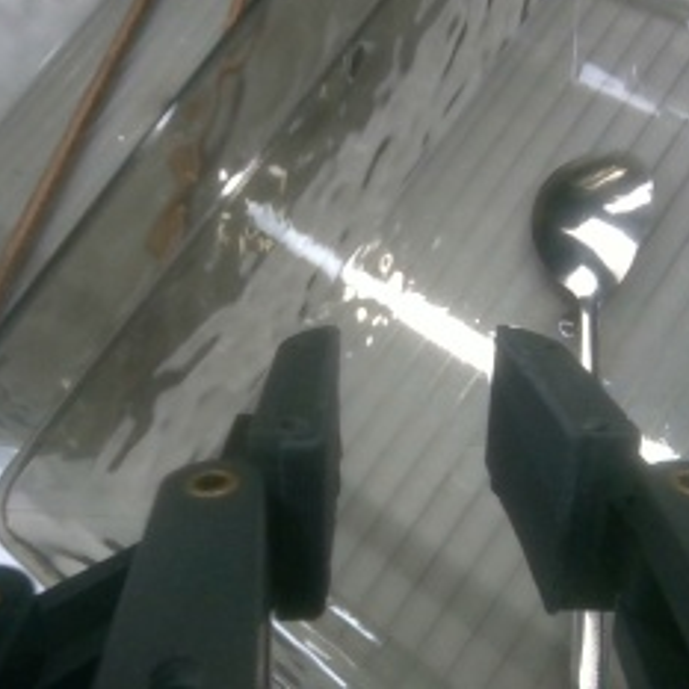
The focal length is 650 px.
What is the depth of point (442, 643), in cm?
18.4
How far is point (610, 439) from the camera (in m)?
0.073
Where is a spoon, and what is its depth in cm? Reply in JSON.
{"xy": [595, 196], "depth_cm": 20.6}
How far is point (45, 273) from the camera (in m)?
0.160
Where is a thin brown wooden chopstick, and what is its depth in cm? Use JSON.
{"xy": [28, 226], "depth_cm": 25.6}
